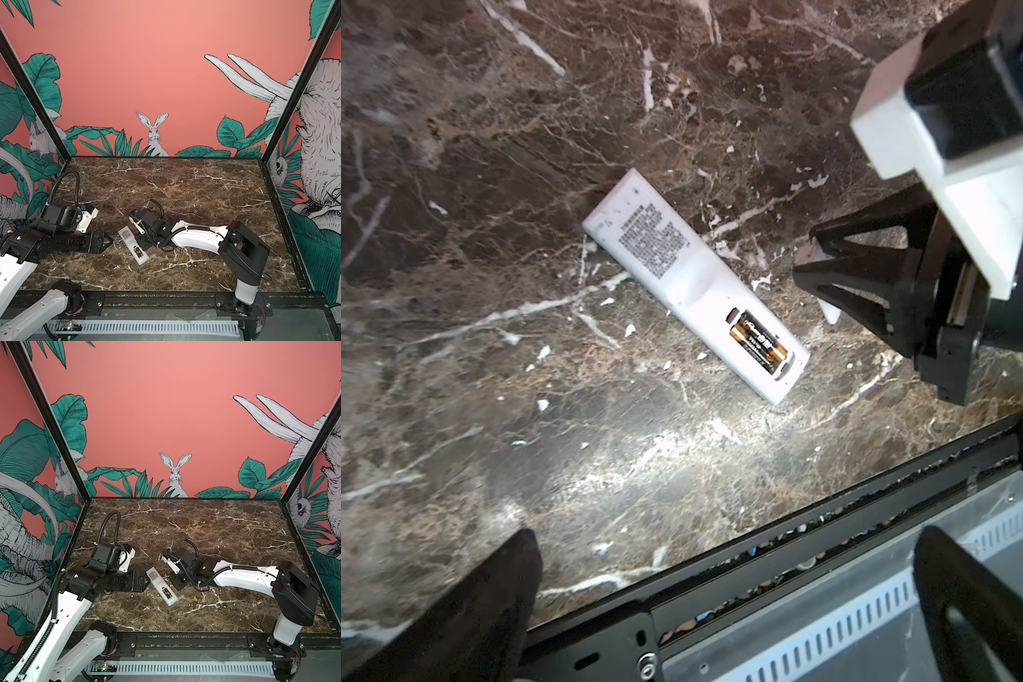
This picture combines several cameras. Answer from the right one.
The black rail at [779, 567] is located 26.0 cm from the end effector's fingertips.
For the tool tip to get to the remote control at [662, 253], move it 3.7 cm to the left, 1.7 cm up and 18.3 cm forward.
